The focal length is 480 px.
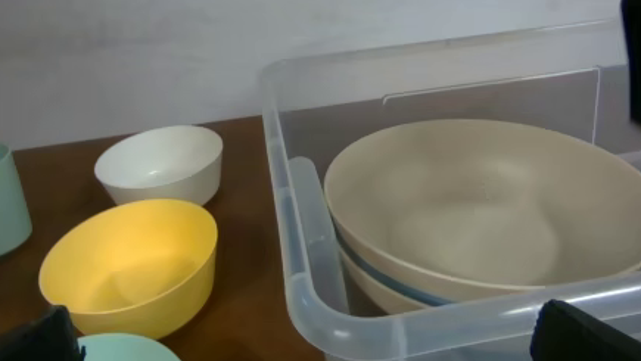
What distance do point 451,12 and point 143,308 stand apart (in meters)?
0.515

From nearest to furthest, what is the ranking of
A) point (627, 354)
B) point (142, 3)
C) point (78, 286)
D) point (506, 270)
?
1. point (627, 354)
2. point (506, 270)
3. point (78, 286)
4. point (142, 3)

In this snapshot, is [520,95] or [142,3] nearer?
[520,95]

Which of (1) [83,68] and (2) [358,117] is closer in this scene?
(2) [358,117]

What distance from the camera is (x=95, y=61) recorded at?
1.867 feet

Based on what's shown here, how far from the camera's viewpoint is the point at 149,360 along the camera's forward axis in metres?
0.263

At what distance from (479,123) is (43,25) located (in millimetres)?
494

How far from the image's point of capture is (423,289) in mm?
252

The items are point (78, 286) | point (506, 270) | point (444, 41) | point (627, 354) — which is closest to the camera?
point (627, 354)

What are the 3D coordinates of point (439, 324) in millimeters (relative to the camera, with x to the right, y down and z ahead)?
(39, 47, 160)

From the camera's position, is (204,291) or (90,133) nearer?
(204,291)

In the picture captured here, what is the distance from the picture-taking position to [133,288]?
360mm

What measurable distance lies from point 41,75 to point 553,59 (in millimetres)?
561

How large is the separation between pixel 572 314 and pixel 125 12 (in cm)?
57.9

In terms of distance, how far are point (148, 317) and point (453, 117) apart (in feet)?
0.926

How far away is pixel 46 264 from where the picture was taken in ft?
1.032

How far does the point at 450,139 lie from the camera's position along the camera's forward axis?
15.50 inches

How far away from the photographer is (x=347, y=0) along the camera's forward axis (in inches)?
22.83

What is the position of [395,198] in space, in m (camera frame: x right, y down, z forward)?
(0.058, 0.013, 0.372)

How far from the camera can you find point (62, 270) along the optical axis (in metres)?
0.329

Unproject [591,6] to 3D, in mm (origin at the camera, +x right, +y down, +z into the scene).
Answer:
(364, -234, 635)

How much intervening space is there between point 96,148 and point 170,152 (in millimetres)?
156

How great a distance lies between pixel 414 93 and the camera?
392mm
